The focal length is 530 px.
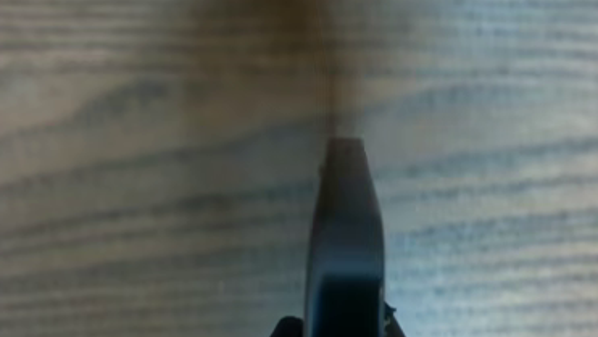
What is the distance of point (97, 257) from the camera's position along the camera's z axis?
166mm

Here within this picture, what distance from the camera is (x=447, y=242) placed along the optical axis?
152 millimetres

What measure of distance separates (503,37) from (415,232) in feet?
0.19

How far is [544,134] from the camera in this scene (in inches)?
5.44

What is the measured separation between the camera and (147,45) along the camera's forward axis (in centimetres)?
14.1

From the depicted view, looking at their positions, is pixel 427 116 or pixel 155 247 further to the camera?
pixel 155 247

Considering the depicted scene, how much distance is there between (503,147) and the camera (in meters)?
0.14

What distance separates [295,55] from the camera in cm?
13.8

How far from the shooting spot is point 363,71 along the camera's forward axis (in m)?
0.14

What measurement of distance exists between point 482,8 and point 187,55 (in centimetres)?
7.7

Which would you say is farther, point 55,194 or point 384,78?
point 55,194

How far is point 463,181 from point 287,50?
6.0 centimetres

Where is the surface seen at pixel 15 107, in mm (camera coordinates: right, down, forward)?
(-81, -18, 151)

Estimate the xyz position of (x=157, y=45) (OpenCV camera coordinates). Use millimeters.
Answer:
(-38, -33, 141)

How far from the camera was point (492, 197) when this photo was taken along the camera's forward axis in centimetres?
14.6

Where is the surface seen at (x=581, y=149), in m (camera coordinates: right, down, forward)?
(0.076, -0.005, 0.139)

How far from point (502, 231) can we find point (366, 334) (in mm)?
100

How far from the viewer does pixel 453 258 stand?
154 mm

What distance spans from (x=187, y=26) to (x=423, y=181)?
0.251 ft
